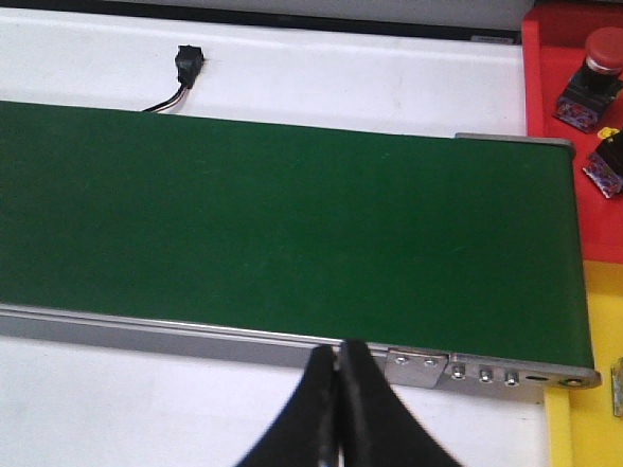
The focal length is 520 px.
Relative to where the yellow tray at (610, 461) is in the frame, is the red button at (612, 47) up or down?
Up

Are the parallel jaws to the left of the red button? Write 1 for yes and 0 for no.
1

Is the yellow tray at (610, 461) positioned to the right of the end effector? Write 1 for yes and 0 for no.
1

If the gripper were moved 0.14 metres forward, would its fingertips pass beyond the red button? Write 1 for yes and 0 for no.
0

